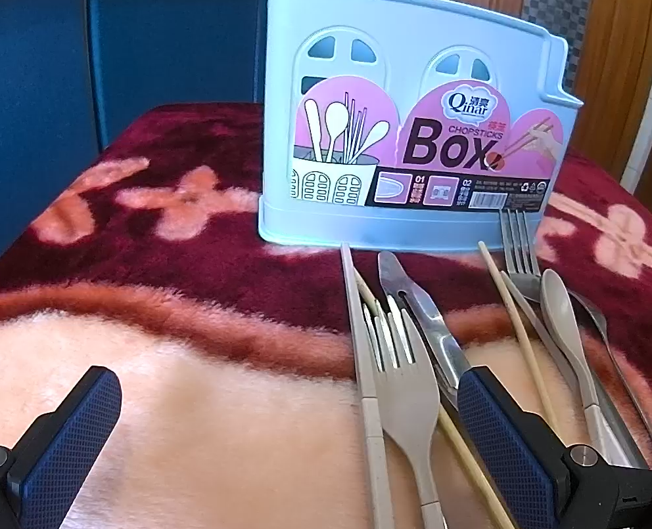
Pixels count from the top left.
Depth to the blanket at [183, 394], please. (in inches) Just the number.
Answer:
5.2
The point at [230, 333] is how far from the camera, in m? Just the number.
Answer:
0.159
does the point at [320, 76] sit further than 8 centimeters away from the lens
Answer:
yes
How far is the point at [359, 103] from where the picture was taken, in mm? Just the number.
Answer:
181
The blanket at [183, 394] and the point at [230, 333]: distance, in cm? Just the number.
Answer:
3.4
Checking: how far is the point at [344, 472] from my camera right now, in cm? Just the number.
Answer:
11.8
